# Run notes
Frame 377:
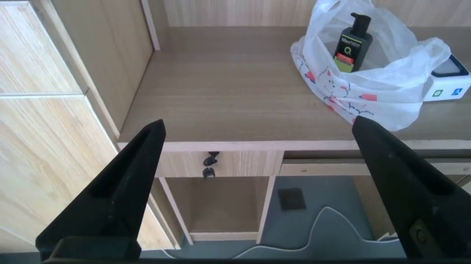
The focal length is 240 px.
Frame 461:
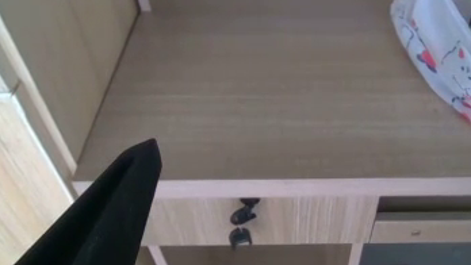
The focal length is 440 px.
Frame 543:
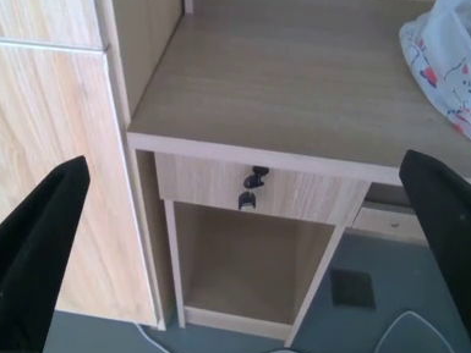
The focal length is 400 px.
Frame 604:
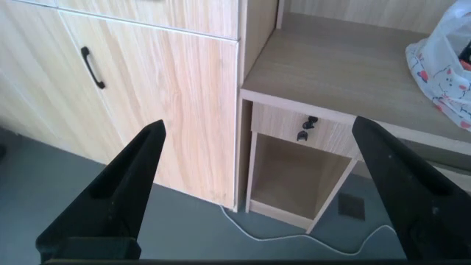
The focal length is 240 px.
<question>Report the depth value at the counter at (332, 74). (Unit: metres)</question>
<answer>0.595</answer>
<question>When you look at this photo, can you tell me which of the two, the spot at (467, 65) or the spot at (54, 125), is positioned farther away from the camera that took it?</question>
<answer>spot at (54, 125)</answer>
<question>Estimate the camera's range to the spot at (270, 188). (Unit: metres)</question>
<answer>1.046</answer>
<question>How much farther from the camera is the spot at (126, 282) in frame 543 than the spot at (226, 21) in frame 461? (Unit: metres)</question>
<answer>0.156</answer>
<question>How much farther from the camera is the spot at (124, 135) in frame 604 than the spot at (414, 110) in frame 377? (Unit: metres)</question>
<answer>0.477</answer>
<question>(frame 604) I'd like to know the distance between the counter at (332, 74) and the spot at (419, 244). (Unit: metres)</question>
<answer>0.582</answer>
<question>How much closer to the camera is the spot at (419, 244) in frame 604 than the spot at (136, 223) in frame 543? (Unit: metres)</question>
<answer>0.570</answer>
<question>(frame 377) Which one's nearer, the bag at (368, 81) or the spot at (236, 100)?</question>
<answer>bag at (368, 81)</answer>
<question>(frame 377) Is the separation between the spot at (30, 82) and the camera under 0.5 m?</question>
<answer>Yep</answer>
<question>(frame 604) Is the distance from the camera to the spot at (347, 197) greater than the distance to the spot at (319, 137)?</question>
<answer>Yep</answer>
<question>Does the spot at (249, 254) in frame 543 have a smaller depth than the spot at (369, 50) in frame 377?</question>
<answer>Nope</answer>
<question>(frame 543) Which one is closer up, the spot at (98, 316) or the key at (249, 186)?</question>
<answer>key at (249, 186)</answer>
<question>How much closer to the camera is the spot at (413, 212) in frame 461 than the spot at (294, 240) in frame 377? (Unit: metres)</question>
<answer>0.520</answer>
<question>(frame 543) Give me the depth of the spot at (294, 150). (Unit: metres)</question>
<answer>0.503</answer>
